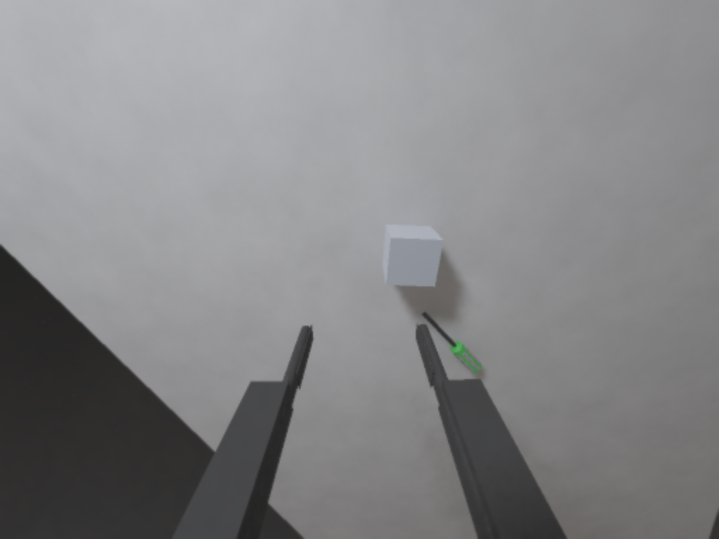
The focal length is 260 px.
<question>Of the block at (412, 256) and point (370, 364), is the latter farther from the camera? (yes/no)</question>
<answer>Yes.</answer>
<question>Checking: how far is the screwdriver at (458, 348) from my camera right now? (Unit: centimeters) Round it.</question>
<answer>Roughly 29 cm.</answer>
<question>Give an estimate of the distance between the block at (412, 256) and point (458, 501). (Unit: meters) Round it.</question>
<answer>Roughly 0.50 m.</answer>
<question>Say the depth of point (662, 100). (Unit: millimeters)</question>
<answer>Roughly 204 mm.</answer>
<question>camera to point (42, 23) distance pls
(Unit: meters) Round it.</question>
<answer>Roughly 0.19 m.</answer>
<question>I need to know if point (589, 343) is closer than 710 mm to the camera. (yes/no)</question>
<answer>Yes.</answer>
